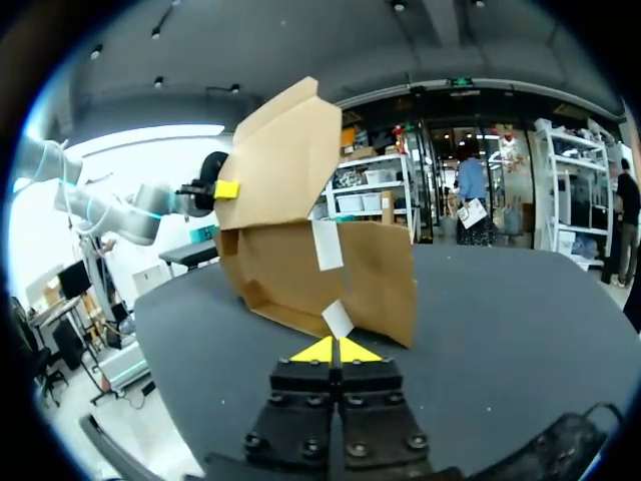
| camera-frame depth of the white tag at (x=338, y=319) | 25.3 centimetres |
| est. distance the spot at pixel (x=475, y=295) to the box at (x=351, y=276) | 21.6 centimetres |
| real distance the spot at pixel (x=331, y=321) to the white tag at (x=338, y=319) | 1.1 centimetres |
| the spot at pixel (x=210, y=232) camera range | 202.7 centimetres |
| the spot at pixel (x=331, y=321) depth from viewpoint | 24.7 centimetres |
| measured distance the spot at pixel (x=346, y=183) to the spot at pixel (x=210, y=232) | 193.3 centimetres |
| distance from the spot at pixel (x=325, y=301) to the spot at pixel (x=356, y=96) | 354.9 centimetres |
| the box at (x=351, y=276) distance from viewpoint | 23.5 centimetres |
